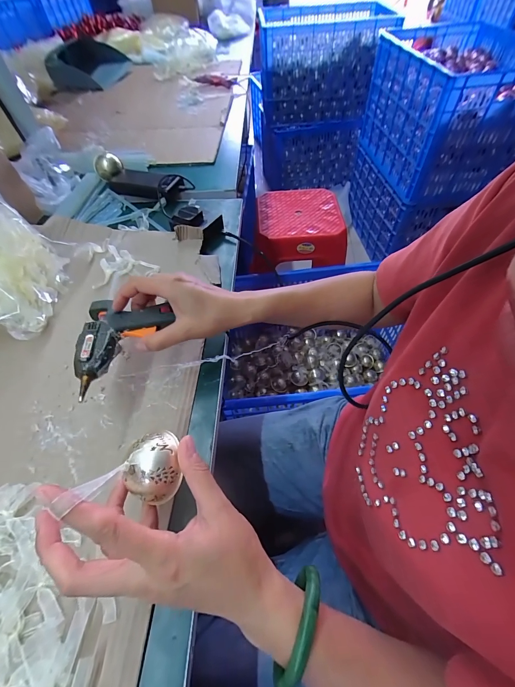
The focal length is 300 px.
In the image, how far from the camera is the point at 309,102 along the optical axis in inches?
71.49

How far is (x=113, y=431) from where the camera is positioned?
352 millimetres

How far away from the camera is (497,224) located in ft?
0.719

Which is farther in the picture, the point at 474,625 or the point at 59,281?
the point at 59,281

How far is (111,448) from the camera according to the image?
340 millimetres

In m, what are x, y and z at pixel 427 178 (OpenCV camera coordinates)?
(0.697, -0.676, 1.229)

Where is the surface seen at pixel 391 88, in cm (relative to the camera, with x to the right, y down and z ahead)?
(61.3, -117.1, 137.7)

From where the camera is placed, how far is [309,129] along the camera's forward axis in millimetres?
1930

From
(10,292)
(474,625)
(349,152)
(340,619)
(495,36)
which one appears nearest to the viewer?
(474,625)

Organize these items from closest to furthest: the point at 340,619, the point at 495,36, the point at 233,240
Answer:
the point at 340,619, the point at 233,240, the point at 495,36

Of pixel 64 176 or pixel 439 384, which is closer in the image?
pixel 439 384

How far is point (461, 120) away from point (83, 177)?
1.252 m

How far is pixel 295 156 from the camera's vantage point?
208.0 centimetres

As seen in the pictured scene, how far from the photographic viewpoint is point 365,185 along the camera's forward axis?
1700 millimetres

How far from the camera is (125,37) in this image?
1.331 meters

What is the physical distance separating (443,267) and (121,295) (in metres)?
0.328

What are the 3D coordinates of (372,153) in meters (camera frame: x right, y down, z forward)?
(0.633, -1.049, 1.660)

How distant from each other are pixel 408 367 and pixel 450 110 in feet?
4.063

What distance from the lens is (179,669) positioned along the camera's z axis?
244mm

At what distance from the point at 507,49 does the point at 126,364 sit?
1.949 m

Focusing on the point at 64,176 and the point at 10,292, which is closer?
the point at 10,292

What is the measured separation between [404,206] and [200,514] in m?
1.520

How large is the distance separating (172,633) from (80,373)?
9.67 inches
